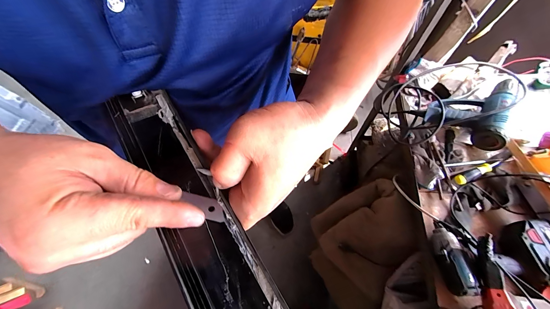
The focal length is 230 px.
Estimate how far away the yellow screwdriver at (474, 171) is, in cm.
60.5
